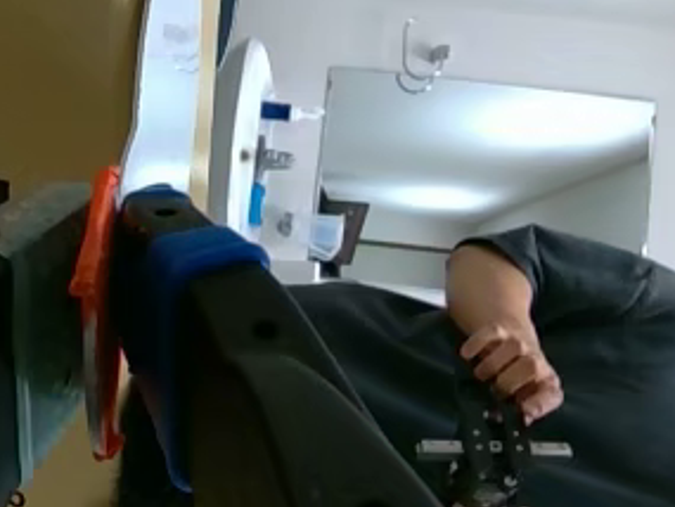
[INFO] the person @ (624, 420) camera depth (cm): 108.5
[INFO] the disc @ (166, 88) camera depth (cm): 14.5
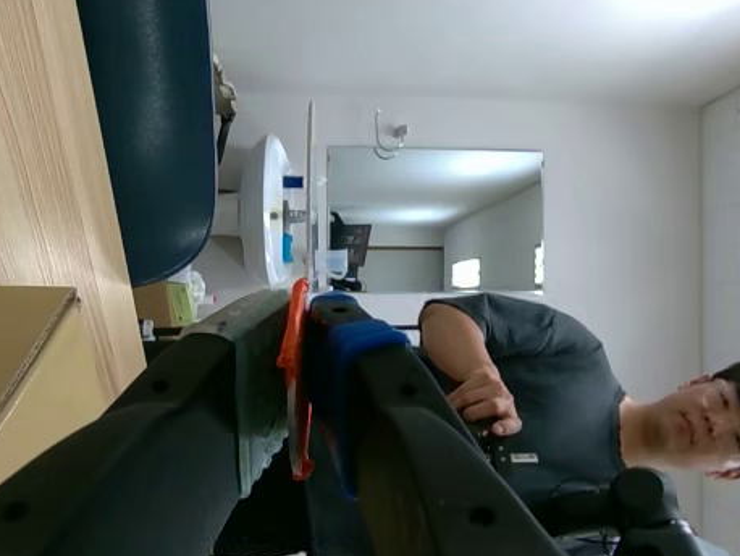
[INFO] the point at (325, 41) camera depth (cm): 241.0
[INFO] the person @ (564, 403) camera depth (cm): 112.0
